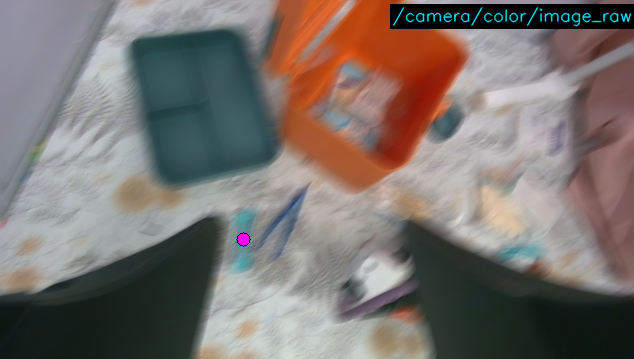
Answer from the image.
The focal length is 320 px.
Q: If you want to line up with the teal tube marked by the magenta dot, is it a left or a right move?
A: left
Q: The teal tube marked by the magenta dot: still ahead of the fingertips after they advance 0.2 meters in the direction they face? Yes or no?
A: No.
